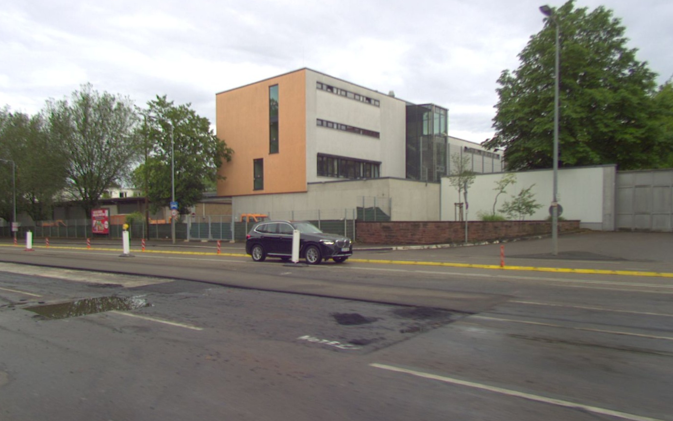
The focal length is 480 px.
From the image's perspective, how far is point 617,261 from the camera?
20.3m

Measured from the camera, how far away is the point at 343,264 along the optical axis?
18187 millimetres

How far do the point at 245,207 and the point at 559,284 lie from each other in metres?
36.8

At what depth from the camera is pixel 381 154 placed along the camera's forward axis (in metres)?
49.9

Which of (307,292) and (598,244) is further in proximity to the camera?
(598,244)

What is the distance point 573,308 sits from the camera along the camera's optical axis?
8.82m

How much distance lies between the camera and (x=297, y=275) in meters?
14.5

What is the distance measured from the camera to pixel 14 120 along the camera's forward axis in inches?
2903

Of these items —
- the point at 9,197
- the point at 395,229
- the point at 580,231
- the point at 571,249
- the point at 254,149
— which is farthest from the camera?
the point at 9,197

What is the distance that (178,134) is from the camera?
41756 millimetres

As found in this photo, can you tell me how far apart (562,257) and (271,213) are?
2653 centimetres

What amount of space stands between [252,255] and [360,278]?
297 inches

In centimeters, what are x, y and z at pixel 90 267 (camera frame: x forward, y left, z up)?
(1883, 1000, -223)

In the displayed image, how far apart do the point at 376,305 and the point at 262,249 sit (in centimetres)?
1015

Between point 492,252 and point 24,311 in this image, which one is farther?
point 492,252

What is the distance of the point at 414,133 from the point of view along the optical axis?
180ft

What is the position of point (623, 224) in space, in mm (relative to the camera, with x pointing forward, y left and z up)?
(34433, -19146, -944)

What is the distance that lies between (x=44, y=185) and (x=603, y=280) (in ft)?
219

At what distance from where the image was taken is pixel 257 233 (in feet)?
64.7

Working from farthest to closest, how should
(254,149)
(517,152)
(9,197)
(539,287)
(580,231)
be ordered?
(9,197), (254,149), (517,152), (580,231), (539,287)

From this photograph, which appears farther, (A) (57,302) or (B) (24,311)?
(A) (57,302)

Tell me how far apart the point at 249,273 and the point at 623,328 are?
10.4 meters

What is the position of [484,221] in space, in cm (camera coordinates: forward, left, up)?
(3218, -942, -70)
